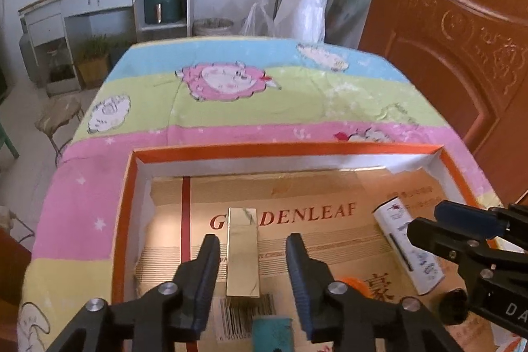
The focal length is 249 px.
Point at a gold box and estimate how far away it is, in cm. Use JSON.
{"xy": [242, 251], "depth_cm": 13.5}
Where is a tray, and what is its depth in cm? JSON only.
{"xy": [123, 217], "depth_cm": 13.5}
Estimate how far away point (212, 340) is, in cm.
11.7
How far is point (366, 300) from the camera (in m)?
0.073
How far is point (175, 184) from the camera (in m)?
0.185
